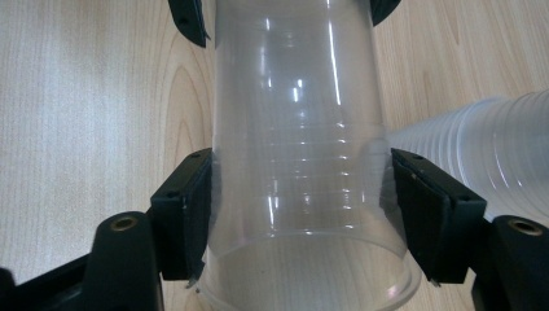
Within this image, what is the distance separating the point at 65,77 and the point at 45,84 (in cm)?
1.1

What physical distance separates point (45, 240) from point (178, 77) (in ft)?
0.40

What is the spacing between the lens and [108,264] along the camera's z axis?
55 millimetres

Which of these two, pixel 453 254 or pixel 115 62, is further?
pixel 115 62

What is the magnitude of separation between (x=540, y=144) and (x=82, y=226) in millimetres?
228

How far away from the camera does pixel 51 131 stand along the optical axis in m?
0.16

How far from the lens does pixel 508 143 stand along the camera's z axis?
0.12 m

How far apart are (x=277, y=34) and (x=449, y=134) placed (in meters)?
0.11

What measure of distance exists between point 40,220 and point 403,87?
0.935 feet

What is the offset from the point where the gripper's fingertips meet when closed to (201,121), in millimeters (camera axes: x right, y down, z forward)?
(-58, -32, 79)

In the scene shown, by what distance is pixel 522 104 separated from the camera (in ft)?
0.42

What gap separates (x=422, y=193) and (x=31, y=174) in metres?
0.19

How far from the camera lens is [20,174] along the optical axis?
0.506 feet

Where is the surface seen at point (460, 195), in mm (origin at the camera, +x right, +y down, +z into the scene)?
(47, 10, 70)

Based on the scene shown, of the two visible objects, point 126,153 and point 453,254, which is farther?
point 126,153

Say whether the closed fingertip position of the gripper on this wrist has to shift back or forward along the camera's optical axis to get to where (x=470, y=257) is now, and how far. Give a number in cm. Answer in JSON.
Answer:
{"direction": "back", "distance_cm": 4.1}

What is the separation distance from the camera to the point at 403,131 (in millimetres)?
193

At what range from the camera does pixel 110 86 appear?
0.18 meters

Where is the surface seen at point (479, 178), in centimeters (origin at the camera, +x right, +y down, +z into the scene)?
(9.9, 1.0, 13.3)

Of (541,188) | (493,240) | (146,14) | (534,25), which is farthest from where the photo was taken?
(534,25)

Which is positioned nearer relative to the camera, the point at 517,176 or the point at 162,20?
the point at 517,176

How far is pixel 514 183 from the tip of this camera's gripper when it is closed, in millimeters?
97

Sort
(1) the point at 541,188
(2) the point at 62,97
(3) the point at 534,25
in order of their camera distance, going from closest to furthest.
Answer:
(1) the point at 541,188
(2) the point at 62,97
(3) the point at 534,25

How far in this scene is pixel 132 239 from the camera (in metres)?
0.06

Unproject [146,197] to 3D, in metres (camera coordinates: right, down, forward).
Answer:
(-0.078, 0.025, 0.172)

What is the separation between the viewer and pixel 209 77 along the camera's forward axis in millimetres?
199

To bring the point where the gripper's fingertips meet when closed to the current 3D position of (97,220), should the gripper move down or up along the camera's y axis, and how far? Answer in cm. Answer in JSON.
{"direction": "down", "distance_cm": 2.9}
